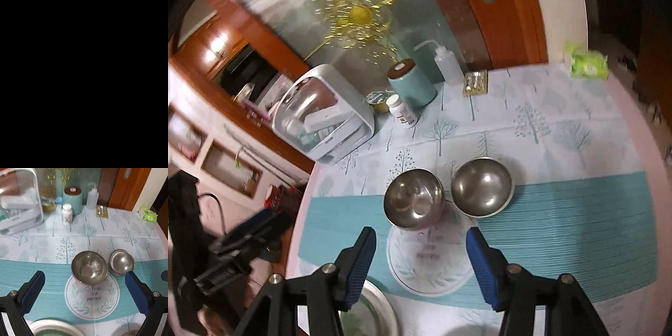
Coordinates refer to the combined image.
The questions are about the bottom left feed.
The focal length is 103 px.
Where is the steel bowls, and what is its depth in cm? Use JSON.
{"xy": [89, 268], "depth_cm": 35.3}
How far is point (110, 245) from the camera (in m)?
0.47
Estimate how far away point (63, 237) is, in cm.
45.5
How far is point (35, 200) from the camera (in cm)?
37.5
